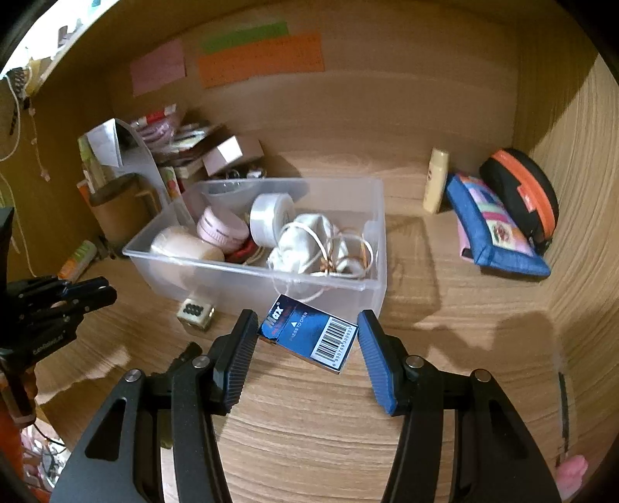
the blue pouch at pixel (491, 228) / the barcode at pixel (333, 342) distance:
0.222 metres
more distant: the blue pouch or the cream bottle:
The cream bottle
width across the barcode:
0.015 metres
